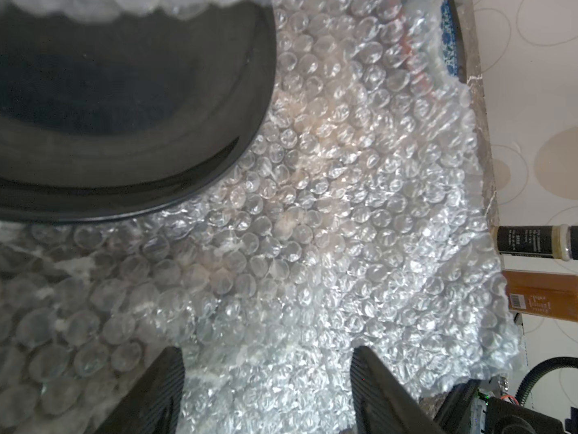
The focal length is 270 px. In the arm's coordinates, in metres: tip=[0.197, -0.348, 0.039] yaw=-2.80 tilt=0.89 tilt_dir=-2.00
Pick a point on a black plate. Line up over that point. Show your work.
Black plate: at (44, 120)
Spot straight below the gripper: (221, 340)
Offset right in the picture ~ -0.064 m
Offset up in the picture ~ 0.073 m
Picture right, in the arm's axes = (cos(yaw), sin(yaw)) = (cos(-2.80), sin(-2.80)) = (-0.942, -0.335)
Picture up, in the arm's axes = (-sin(yaw), cos(yaw)) = (0.335, -0.942)
Move = offset right * picture right + offset up * picture up = -0.064 * (-0.942, -0.335) + 0.073 * (0.335, -0.942) = (0.085, -0.047) m
Target = tip + move = (0.197, -0.348) + (0.085, -0.047) = (0.282, -0.395) m
Length of the move = sqrt(0.085**2 + (-0.047)**2) = 0.097 m
Lined up before the move (within 0.02 m)? 0.097 >= 0.02, so no
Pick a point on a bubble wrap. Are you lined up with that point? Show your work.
Bubble wrap: at (331, 250)
Spot straight below the gripper: (221, 340)
Offset right in the picture ~ 0.072 m
Offset up in the picture ~ 0.034 m
Picture right, in the arm's axes = (cos(yaw), sin(yaw)) = (cos(-2.80), sin(-2.80)) = (-0.942, -0.335)
Picture up, in the arm's axes = (-sin(yaw), cos(yaw)) = (0.335, -0.942)
Move = offset right * picture right + offset up * picture up = 0.072 * (-0.942, -0.335) + 0.034 * (0.335, -0.942) = (-0.056, -0.056) m
Target = tip + move = (0.197, -0.348) + (-0.056, -0.056) = (0.141, -0.404) m
Length of the move = sqrt((-0.056)**2 + (-0.056)**2) = 0.079 m
Lined up (within 0.02 m)? 0.079 >= 0.02, so no
